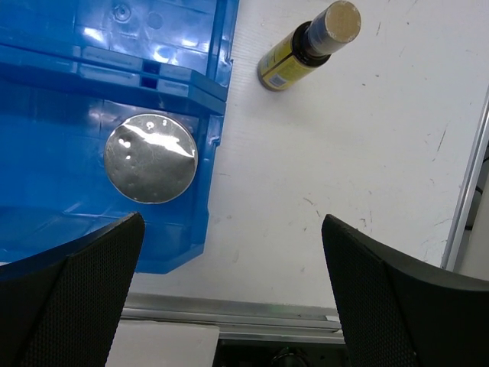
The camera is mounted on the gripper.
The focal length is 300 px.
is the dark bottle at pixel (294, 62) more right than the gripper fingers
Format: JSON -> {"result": true}
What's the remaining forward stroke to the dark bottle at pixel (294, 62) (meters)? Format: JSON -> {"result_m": 0.166}
